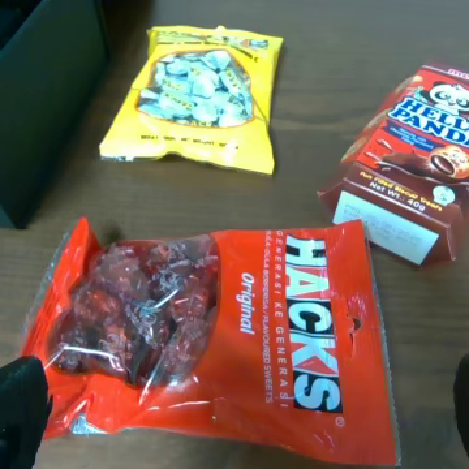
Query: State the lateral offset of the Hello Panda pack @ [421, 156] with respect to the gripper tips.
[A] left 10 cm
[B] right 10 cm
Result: B
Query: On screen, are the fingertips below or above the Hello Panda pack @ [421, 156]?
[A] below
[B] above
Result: A
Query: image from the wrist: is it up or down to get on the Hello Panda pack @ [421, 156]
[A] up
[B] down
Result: A
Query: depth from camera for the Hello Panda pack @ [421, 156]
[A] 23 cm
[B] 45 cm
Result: A
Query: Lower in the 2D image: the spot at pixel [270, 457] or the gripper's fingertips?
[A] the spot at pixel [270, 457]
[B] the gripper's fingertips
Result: A
